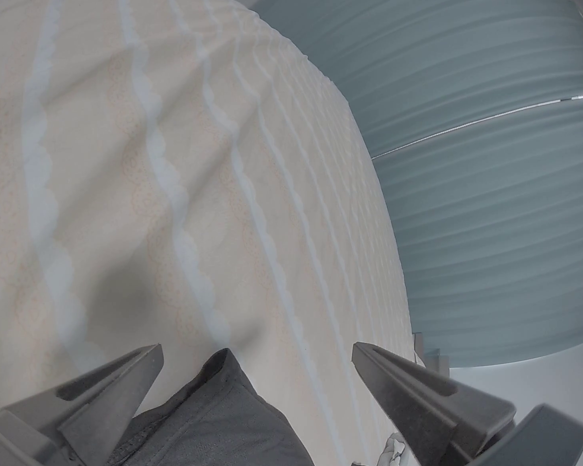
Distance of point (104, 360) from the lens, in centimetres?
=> About 6.1 cm.
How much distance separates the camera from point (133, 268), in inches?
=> Roughly 3.4 in from the viewpoint.
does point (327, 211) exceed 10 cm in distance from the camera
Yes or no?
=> Yes.
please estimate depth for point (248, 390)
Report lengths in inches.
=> Around 4.7 in.
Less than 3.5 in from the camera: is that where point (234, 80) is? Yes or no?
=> No.
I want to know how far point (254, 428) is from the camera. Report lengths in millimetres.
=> Depth: 110 mm.
